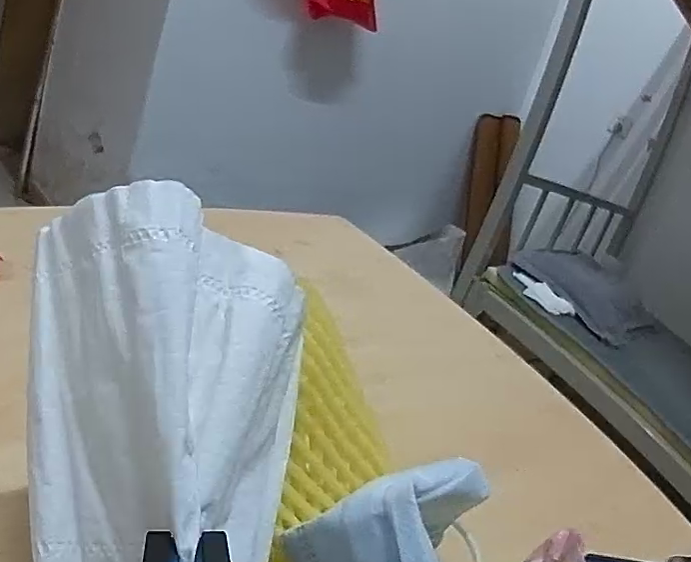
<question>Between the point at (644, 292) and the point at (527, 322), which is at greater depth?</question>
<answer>point at (644, 292)</answer>
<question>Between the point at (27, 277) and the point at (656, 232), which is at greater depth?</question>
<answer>point at (656, 232)</answer>
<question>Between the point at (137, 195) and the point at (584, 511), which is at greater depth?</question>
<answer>point at (584, 511)</answer>
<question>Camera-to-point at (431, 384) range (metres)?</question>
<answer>0.368</answer>
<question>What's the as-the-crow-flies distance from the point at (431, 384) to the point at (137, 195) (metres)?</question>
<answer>0.266</answer>
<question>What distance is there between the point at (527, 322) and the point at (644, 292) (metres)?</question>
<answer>0.951</answer>
